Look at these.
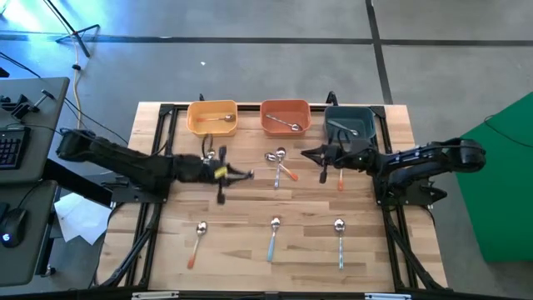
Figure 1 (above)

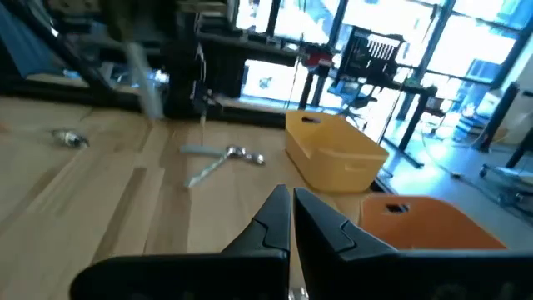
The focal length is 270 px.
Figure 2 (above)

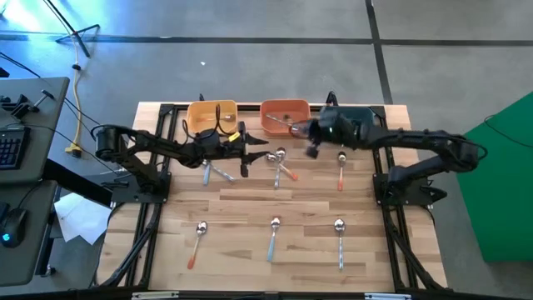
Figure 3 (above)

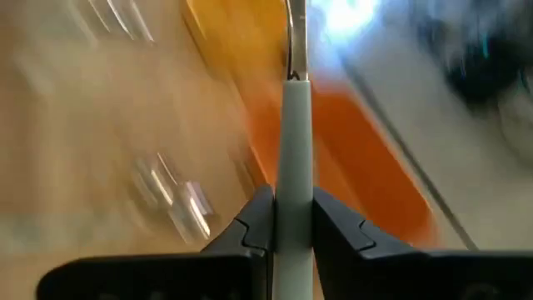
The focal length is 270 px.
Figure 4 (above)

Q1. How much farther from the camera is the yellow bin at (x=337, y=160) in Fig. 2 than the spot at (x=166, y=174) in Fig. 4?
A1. 13.3 centimeters

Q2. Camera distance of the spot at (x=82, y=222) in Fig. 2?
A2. 29.6 centimeters

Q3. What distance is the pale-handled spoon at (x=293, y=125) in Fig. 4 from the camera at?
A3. 9.3 centimeters

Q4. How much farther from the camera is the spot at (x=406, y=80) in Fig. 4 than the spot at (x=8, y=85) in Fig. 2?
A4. 172.7 centimeters

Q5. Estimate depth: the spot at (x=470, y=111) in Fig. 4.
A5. 230.9 centimeters

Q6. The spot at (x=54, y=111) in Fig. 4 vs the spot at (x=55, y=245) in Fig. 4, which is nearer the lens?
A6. the spot at (x=55, y=245) in Fig. 4

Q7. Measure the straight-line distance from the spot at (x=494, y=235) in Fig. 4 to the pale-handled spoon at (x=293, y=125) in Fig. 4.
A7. 206.6 centimeters

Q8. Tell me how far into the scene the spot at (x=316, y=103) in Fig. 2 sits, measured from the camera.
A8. 363.6 centimeters

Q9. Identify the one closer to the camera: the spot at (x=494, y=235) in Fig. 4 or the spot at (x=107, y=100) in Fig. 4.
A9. the spot at (x=107, y=100) in Fig. 4

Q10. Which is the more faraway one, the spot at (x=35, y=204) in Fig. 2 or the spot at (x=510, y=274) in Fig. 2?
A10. the spot at (x=35, y=204) in Fig. 2

